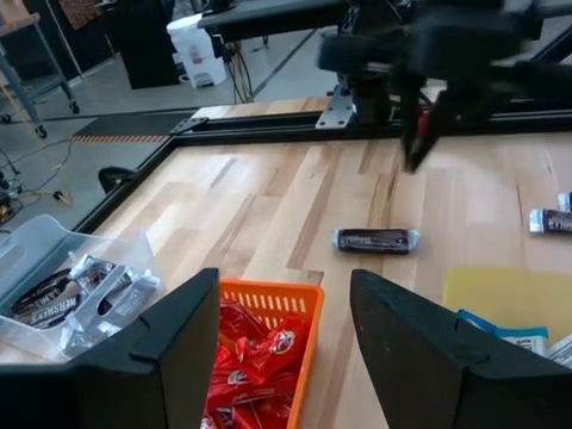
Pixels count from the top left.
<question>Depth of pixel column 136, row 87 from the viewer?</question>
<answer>Its depth is about 465.4 centimetres.</answer>
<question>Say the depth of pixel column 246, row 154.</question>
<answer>Around 65.5 centimetres.</answer>
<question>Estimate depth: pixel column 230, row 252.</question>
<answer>Looks like 46.0 centimetres.</answer>
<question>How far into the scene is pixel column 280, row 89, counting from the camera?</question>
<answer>341.5 centimetres or so.</answer>
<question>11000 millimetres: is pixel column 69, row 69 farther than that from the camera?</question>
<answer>No.</answer>
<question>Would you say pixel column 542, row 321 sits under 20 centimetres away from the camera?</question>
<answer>No.</answer>
